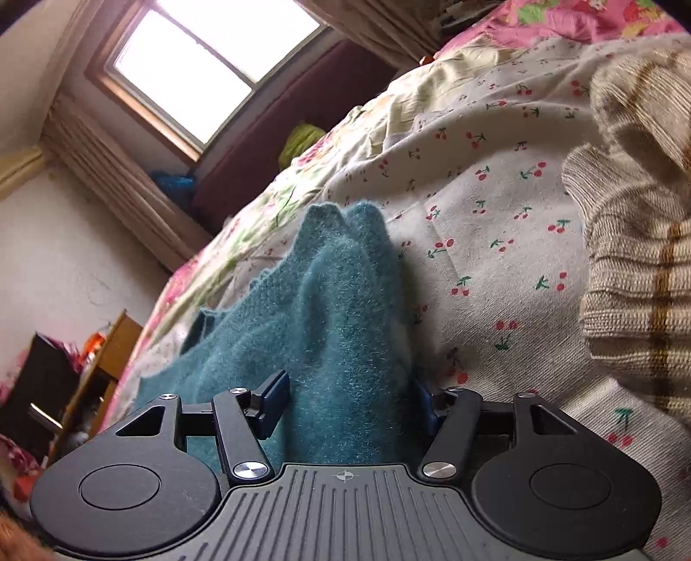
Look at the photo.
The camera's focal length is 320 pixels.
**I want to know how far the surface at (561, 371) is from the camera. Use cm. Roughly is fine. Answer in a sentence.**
The distance between the lens and the surface at (561, 371) is 9 cm.

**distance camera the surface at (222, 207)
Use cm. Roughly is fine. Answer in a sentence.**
The range from the camera to the surface at (222, 207) is 210 cm.

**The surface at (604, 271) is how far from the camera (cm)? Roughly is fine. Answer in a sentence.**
The surface at (604, 271) appears at a camera distance of 7 cm.

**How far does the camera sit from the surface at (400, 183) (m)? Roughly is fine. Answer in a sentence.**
The surface at (400, 183) lies at roughly 0.28 m from the camera.

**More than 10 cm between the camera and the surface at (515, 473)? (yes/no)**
no

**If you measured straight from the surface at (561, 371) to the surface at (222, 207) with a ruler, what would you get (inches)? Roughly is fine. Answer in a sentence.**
Taking depth into account, the surface at (561, 371) and the surface at (222, 207) are 92 in apart.

